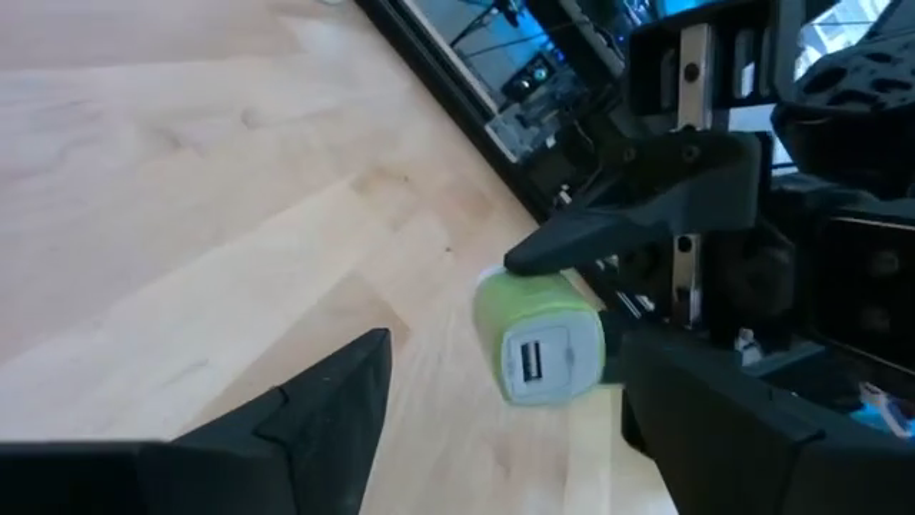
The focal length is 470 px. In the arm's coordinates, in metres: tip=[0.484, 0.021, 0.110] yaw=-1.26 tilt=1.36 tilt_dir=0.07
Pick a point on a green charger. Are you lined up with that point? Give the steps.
Green charger: at (536, 332)
Spot straight below the gripper: (503, 343)
Gap right in the picture ≈ 0.007 m
Gap up in the picture ≈ 0.004 m
Picture right, in the arm's axes = (cos(yaw), sin(yaw)) = (cos(-1.26), sin(-1.26)) = (0.306, -0.952)
Picture up, in the arm's axes = (-sin(yaw), cos(yaw)) = (0.952, 0.306)
Move = gap right × picture right + gap up × picture up = 0.007 × (0.306, -0.952) + 0.004 × (0.952, 0.306) = (0.006, -0.005) m
Goal = tip + move = (0.484, 0.021) + (0.006, -0.005) = (0.490, 0.016) m
Length of the move = √(0.006² + (-0.005)²) = 0.008 m
Lined up (within 0.02 m)? 0.008 < 0.02, so yes
